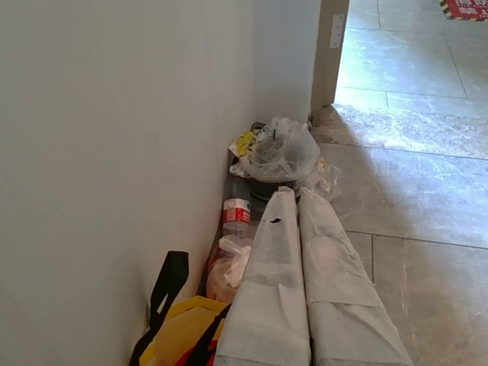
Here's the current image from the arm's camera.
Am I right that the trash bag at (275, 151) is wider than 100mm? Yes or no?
Yes
